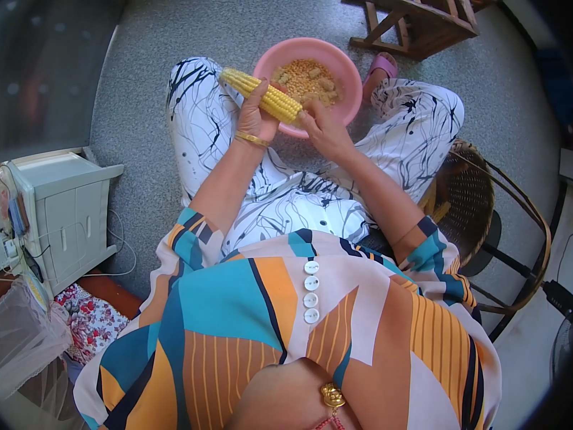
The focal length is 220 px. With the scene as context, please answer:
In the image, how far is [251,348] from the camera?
0.497 feet

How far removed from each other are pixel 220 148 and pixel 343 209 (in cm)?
21.3

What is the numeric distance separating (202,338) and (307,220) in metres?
0.192

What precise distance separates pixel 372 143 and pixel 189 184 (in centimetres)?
32.3

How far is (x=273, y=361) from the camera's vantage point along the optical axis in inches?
5.57

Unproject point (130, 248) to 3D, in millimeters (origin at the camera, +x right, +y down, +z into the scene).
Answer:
(-746, 169, 861)

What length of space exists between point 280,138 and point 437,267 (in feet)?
2.000

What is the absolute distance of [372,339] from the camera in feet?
0.507

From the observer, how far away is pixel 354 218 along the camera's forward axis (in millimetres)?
313

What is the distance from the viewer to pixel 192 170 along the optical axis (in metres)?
0.321

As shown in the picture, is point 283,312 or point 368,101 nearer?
point 283,312

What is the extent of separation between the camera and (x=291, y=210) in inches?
11.76

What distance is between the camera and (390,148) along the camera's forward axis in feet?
1.109

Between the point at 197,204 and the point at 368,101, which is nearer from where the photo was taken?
the point at 197,204

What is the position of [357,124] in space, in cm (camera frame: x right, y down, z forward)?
(25.1, -30.9, 69.2)

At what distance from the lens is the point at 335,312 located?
159 mm

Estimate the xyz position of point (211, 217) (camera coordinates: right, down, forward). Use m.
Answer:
(-0.105, 0.004, 0.296)

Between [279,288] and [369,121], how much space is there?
0.704 meters

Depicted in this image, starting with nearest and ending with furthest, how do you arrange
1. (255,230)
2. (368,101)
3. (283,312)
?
1. (283,312)
2. (255,230)
3. (368,101)

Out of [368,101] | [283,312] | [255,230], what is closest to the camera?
[283,312]

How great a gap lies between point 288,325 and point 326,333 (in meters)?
0.031

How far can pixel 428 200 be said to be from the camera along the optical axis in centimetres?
66.0
